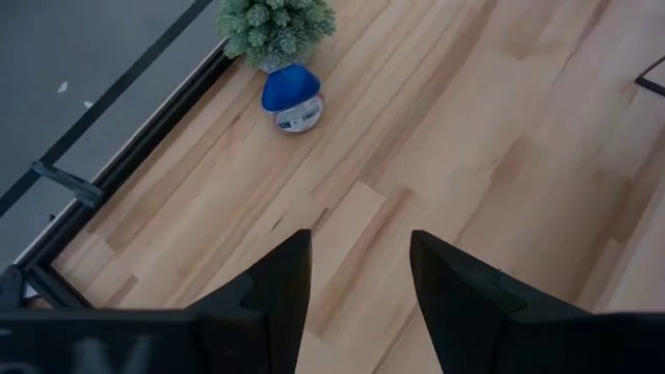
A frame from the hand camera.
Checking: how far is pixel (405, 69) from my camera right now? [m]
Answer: Its depth is about 0.465 m.
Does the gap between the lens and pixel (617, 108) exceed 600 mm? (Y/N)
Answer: N
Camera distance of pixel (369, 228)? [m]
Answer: Maybe 0.403 m.
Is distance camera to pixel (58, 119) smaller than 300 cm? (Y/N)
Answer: Y
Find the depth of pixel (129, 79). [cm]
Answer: 155.1 cm.
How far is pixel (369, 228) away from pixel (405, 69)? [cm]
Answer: ~22.9 cm
